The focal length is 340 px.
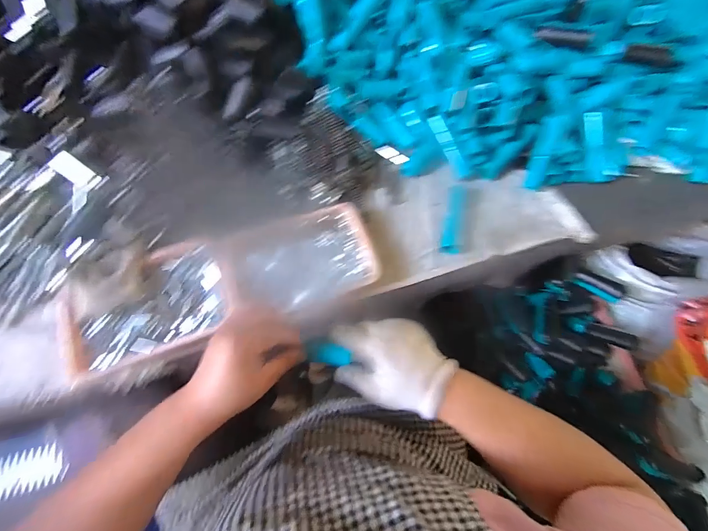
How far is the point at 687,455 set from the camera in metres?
0.628

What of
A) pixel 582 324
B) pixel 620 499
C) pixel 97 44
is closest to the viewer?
pixel 620 499

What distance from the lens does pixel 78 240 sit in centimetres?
47.8

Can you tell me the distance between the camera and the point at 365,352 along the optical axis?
35.3cm

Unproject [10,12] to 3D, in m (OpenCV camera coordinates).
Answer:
(-0.627, -0.463, 0.616)

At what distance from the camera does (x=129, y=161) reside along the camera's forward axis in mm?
501

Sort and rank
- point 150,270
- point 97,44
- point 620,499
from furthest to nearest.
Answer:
point 97,44, point 150,270, point 620,499

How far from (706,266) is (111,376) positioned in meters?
1.249

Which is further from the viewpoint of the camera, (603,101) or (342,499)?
(603,101)

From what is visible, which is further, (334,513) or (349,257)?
(349,257)

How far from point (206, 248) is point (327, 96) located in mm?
321

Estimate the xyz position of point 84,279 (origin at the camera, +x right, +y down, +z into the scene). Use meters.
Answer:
(-0.342, 0.018, 0.427)

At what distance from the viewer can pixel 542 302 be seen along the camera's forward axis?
27.91 inches

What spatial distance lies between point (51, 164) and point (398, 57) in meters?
0.584

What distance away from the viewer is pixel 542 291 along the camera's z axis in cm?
71.7

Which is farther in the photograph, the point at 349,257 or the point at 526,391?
the point at 526,391

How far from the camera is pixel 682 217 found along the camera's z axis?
2.430 feet

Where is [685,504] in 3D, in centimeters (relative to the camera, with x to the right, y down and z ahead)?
(53.2, 38.4, 54.1)

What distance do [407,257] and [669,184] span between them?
0.666 metres

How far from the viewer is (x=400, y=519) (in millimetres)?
253

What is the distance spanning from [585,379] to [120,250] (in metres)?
0.919

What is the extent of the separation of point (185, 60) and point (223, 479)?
0.628 meters

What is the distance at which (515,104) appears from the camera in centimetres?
56.0
